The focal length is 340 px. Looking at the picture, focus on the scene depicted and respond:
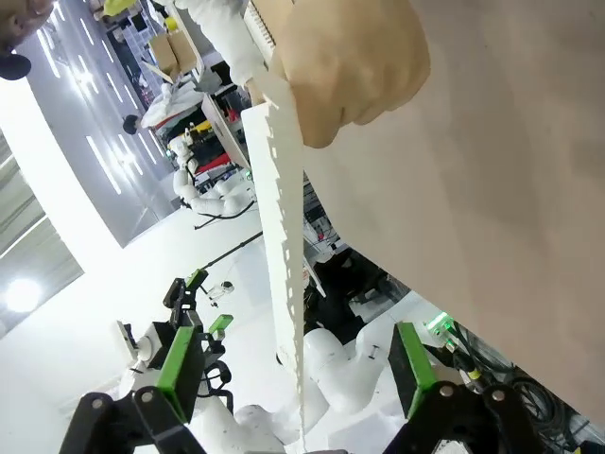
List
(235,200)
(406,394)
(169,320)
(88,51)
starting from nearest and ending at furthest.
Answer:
(406,394)
(169,320)
(235,200)
(88,51)

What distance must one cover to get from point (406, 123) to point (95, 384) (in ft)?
15.446

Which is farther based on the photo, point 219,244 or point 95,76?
point 95,76

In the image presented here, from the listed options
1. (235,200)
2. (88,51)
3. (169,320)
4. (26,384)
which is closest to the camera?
(169,320)

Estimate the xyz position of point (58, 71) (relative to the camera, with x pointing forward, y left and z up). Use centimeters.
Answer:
(363.1, 351.4, 235.1)

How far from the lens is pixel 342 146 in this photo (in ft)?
1.726

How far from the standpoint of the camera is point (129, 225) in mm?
4283

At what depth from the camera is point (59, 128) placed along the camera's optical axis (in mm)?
3368

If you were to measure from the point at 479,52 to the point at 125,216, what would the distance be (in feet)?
15.833

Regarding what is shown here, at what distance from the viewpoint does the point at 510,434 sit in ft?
0.221

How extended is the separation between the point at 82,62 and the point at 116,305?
4.141 m

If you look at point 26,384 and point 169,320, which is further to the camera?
point 26,384

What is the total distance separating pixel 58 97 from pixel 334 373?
15.863 feet

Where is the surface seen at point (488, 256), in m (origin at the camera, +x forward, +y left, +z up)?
(0.326, -0.196, -0.023)

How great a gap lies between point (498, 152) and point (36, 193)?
459.3 centimetres

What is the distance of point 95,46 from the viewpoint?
504.6cm

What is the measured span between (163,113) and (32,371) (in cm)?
369.8

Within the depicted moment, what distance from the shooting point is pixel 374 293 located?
3495 millimetres

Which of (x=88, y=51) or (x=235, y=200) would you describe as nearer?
(x=235, y=200)

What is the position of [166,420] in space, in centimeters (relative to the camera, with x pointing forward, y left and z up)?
(7.7, 3.6, -4.9)

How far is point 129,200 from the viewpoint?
15.045ft

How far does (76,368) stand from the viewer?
3476mm

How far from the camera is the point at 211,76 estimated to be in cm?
313.4
